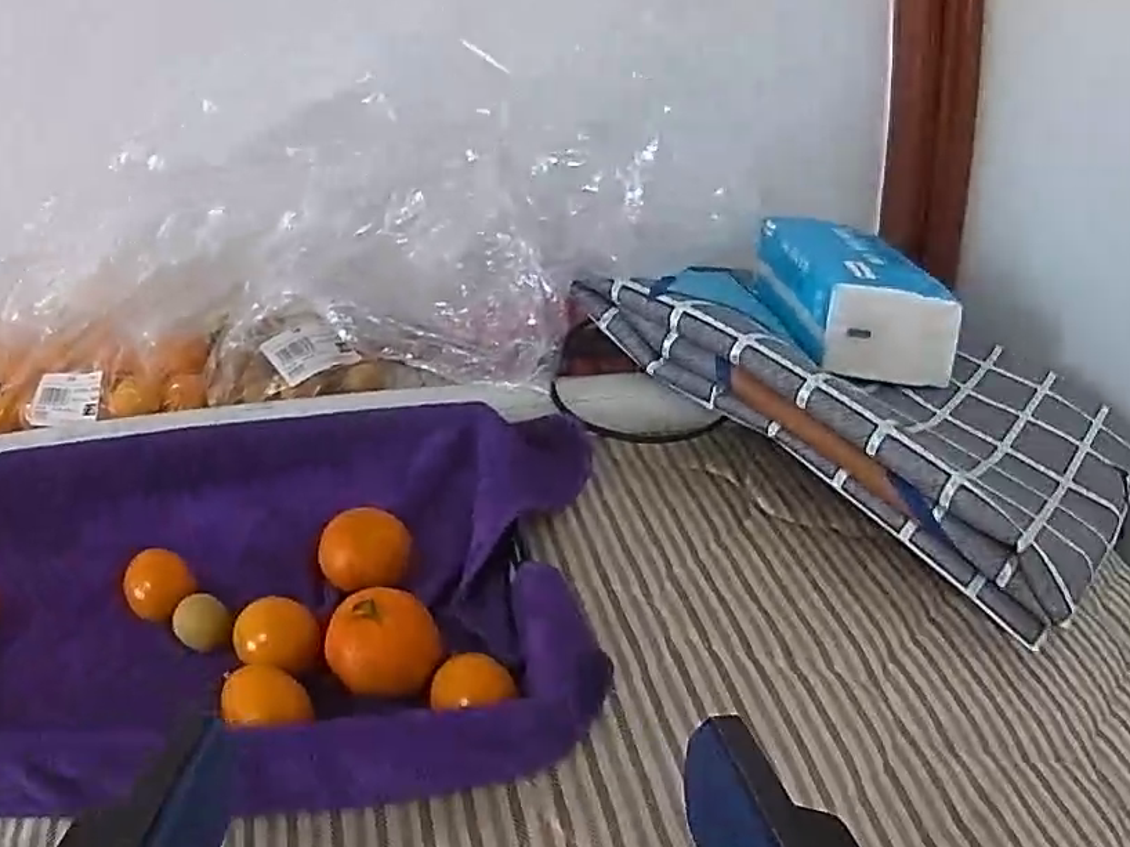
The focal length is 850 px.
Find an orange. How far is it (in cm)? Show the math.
Location: (386, 651)
Edges: (326, 642), (441, 642)
Size in the image = 441 − 326 = 115 px
Real size ≈ 4.2 cm
Distance = focal length × real size / size in the image = 850 × 4.2 / 115 = 31.0 cm
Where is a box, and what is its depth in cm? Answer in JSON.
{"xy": [869, 314], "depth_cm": 42.7}
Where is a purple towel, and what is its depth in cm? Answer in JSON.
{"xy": [71, 694], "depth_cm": 32.8}
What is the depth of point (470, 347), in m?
0.461
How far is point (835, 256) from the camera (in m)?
0.458
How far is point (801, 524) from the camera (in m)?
0.410
